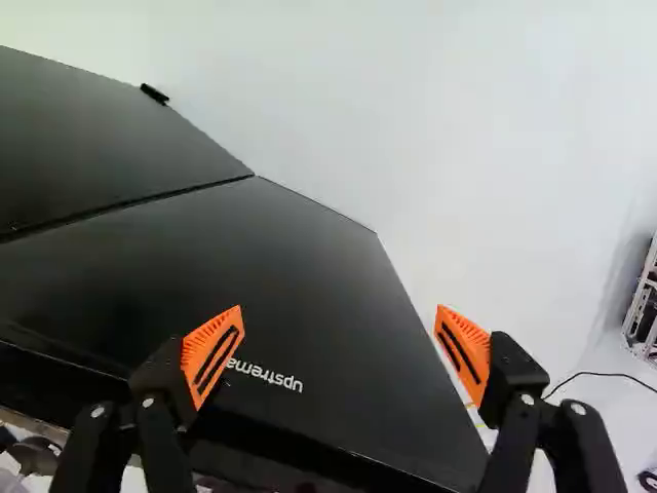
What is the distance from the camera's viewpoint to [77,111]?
15.17 inches

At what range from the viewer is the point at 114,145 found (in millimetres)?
383

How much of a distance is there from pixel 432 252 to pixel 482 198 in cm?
25.6

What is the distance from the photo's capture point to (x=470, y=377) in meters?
0.131

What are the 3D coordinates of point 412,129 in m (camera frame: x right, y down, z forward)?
(0.242, -0.413, 0.794)

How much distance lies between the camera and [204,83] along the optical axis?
0.738m

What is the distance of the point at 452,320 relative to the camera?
15.3 cm

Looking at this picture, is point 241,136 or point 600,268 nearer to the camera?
point 241,136

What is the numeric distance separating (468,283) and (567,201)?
1.489 ft

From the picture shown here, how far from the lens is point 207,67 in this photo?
0.722 metres

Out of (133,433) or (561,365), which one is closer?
(133,433)

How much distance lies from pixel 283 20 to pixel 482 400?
96.1 centimetres

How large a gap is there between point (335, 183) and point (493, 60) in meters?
0.601

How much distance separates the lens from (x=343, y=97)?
75.7 centimetres

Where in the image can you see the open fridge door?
(237, 298)

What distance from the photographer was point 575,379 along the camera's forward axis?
1194 mm

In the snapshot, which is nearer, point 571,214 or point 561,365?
point 571,214

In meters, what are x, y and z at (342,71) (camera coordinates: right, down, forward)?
(0.014, -0.559, 0.732)
